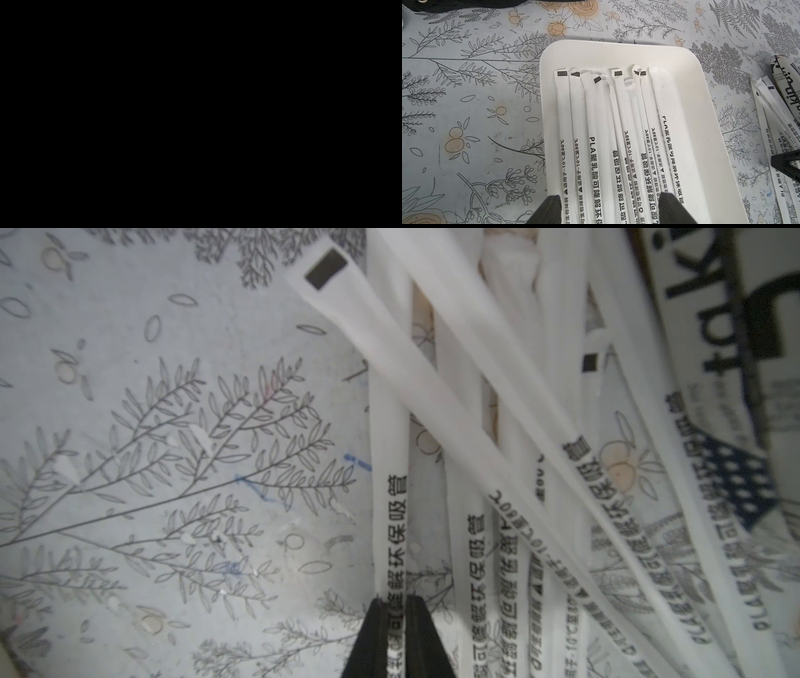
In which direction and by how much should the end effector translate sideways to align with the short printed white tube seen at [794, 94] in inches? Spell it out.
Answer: twelve inches right
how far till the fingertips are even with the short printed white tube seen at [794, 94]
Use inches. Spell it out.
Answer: eight inches
